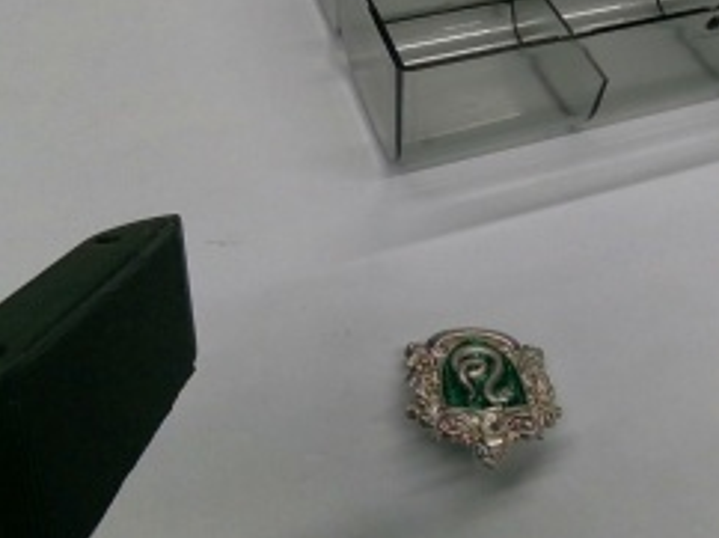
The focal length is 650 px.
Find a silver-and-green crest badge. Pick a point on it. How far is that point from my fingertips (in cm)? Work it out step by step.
Where the fingertips would meet: pixel (495, 274), depth: about 11.2 cm
Silver-and-green crest badge: pixel (482, 387), depth: about 14.3 cm
Forward = object depth - fingertip depth = 14.3 - 11.2 = 3.1 cm
Right of the fingertips: about 0.0 cm
Down from the fingertips: about 2.7 cm
Distance = sqrt(forward^2 + right^2 + down^2) = sqrt(3.1^2 + 0.0^2 + 2.7^2) = 4.1 cm
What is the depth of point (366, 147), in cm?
19.6
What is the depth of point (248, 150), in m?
0.192
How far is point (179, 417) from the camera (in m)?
0.145
